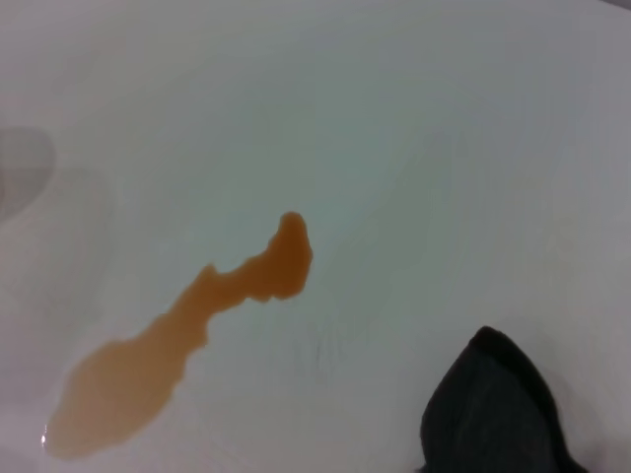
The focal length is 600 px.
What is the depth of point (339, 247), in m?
0.299
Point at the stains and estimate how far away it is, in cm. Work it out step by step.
Position in the image: (178, 340)
Edge pixels: (45, 445), (309, 243)
Size in the image = √((309 − 45)² + (445 − 243)²) = 332 px
Real size ≈ 15.1 cm
Distance = focal length × real size / size in the image = 600 × 15.1 / 332 = 27.3 cm
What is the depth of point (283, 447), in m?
0.251
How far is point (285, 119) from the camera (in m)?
0.352
